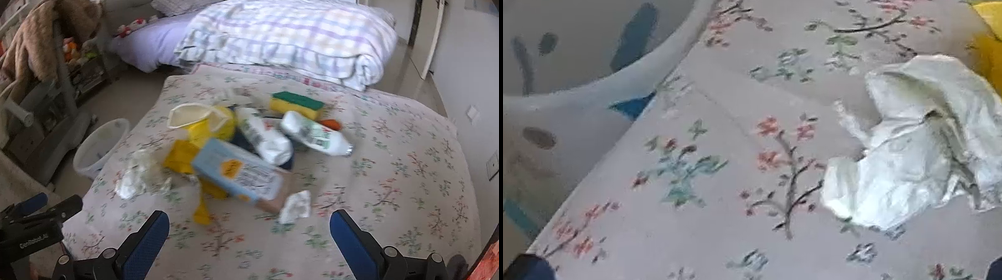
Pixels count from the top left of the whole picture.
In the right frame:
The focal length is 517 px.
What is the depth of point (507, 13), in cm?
35.4
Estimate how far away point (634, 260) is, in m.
0.20
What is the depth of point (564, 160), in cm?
30.3
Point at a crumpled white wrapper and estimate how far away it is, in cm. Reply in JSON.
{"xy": [925, 144], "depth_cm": 20.5}
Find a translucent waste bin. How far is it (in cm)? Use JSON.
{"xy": [581, 43], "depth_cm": 42.4}
